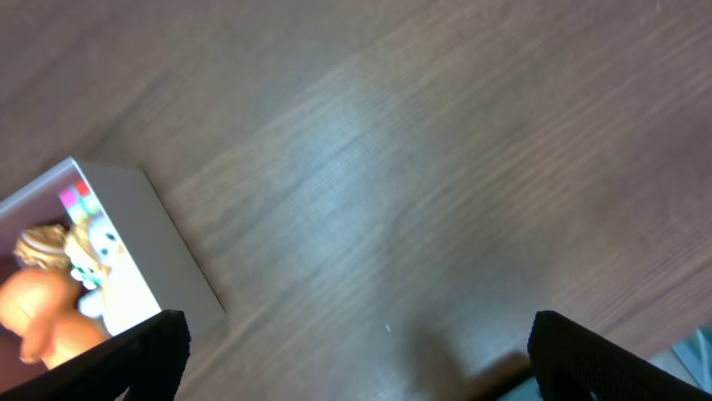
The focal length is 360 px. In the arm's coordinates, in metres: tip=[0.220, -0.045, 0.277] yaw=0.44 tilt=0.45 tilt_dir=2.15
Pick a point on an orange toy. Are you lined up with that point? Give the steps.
Orange toy: pixel (60, 333)
Going straight down, the gripper lands at: (373, 235)
Offset right in the image ≈ -0.303 m
Offset up in the image ≈ -0.095 m
Image right, in the arm's axes = (cos(yaw), sin(yaw)) = (cos(0.44), sin(0.44)) = (0.905, 0.426)
Image up, in the arm's axes = (-sin(yaw), cos(yaw)) = (-0.426, 0.905)
Move = offset right · image right + offset up · image up = -0.303 · (0.905, 0.426) + (-0.095) · (-0.426, 0.905) = (-0.234, -0.215) m
New position = tip + move = (0.220, -0.045) + (-0.234, -0.215) = (-0.014, -0.260) m
Distance to move = √((-0.234)² + (-0.215)²) = 0.318 m
Lined up (within 0.02 m)? 0.318 ≥ 0.02, so no
